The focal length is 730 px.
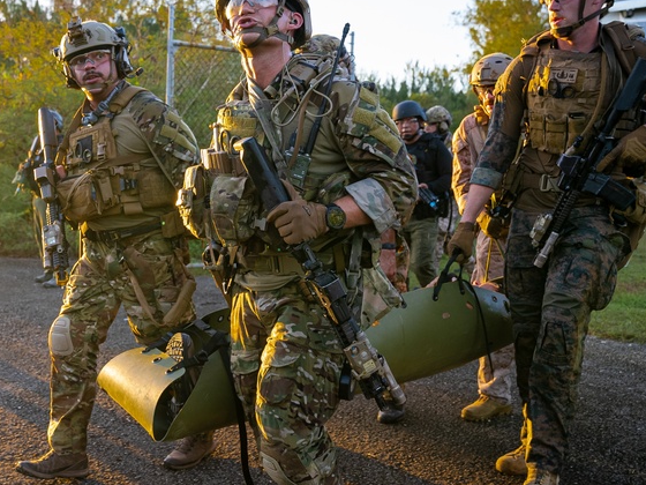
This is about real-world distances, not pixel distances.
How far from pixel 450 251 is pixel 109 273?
1729mm

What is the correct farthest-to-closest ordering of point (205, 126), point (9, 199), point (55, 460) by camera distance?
point (9, 199) → point (205, 126) → point (55, 460)

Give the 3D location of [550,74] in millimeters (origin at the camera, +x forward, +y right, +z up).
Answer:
(3684, 1099, 818)

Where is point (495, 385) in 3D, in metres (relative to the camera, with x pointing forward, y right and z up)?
(4.73, 1.08, -0.90)

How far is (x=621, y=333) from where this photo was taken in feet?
22.4

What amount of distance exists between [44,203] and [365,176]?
6.97ft

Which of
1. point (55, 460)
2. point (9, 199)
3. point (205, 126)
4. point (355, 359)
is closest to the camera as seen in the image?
point (355, 359)

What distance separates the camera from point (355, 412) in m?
4.76

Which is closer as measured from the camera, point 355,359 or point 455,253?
point 355,359

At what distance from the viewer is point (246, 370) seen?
2.87 metres

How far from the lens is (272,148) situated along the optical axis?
111 inches

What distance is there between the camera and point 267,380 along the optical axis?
2666mm

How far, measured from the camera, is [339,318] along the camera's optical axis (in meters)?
2.66

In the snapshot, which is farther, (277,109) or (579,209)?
(579,209)

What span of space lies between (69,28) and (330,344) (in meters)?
2.22

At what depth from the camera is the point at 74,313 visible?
11.8ft

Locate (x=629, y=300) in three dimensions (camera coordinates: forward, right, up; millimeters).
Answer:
(8394, 3333, -640)

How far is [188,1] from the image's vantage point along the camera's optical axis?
13.1 metres

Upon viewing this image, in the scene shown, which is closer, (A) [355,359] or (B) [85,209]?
(A) [355,359]

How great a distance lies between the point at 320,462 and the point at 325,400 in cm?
23

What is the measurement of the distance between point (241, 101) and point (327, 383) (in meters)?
1.18

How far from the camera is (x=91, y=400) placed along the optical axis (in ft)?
11.9

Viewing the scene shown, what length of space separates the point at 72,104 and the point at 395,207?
10.0 metres
